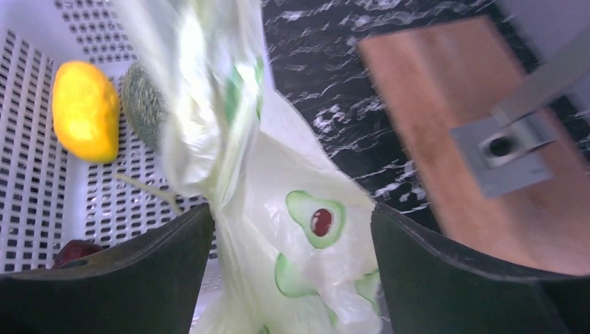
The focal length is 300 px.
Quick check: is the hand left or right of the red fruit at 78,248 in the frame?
right

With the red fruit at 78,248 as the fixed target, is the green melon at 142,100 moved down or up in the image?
down

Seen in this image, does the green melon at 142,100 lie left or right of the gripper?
left

